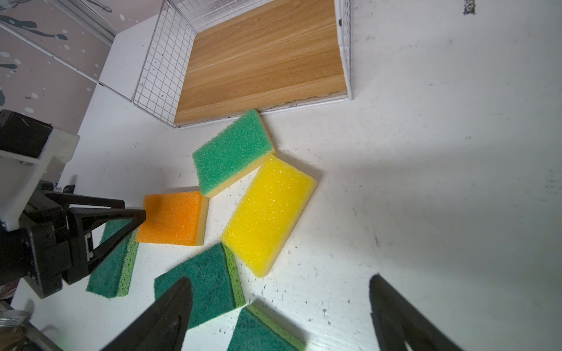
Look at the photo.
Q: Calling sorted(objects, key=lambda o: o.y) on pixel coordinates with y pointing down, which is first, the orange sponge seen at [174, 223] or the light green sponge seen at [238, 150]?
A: the light green sponge
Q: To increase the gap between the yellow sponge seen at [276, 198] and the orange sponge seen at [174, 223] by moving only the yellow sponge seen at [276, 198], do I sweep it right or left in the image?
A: right
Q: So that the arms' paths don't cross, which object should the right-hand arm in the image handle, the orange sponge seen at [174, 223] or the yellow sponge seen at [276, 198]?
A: the yellow sponge
